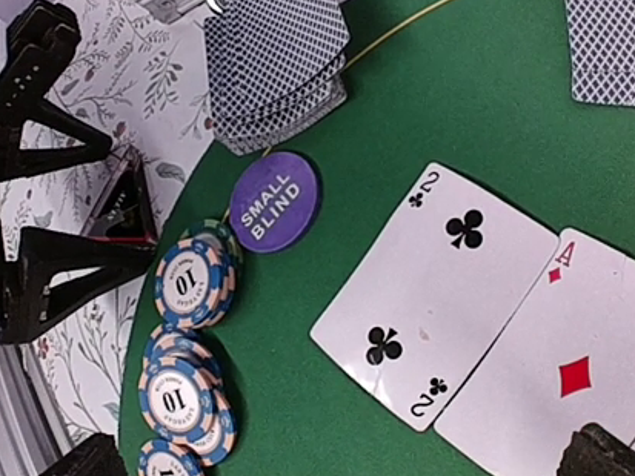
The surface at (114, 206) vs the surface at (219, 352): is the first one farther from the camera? yes
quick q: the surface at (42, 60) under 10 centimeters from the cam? no
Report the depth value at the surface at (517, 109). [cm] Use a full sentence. In camera coordinates, the surface at (517, 109) has a depth of 18.9 centimeters.
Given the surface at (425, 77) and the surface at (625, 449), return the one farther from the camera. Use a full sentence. Between the surface at (425, 77) and the surface at (625, 449), the more distant from the lens is the surface at (425, 77).
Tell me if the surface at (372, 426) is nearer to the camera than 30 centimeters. yes
